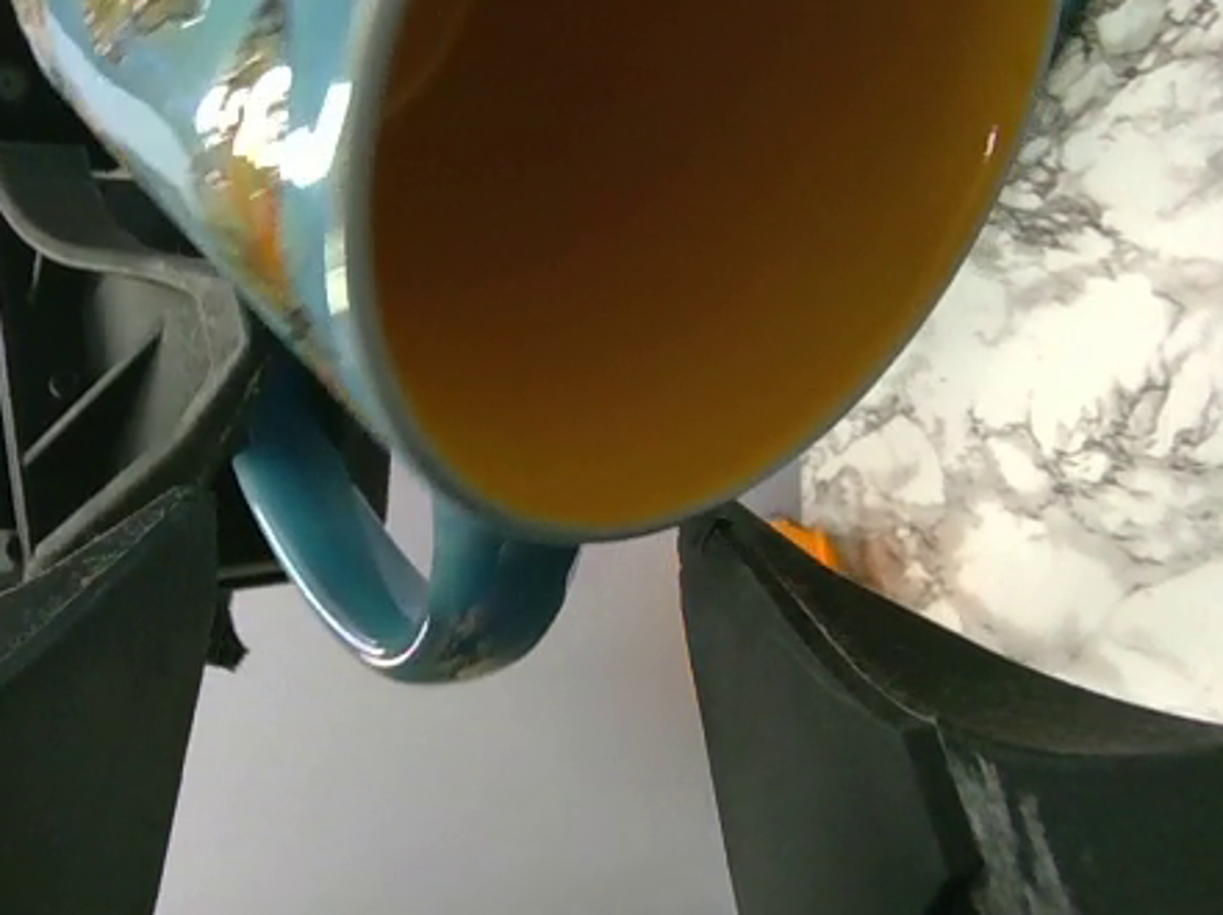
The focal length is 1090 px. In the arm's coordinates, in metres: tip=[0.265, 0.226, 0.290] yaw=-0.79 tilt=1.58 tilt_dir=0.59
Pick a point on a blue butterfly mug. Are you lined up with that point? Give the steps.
Blue butterfly mug: pixel (578, 54)
Going straight down, the gripper lands: right of the image
Offset right in the image ≈ 0.051 m (as if seen from straight overhead; perspective puts the point's pixel left of the landing spot)
Offset up in the image ≈ 0.038 m
Image right, in the arm's axes = (cos(yaw), sin(yaw)) = (cos(-0.79), sin(-0.79)) = (0.704, -0.710)
Image up, in the arm's axes = (-sin(yaw), cos(yaw)) = (0.710, 0.704)
Move = offset right · image right + offset up · image up = 0.051 · (0.704, -0.710) + 0.038 · (0.710, 0.704) = (0.063, -0.009) m
Target = tip + move = (0.265, 0.226) + (0.063, -0.009) = (0.328, 0.217) m
Distance to move = √(0.063² + (-0.009)²) = 0.064 m
Lined up (within 0.02 m)? 0.064 ≥ 0.02, so no
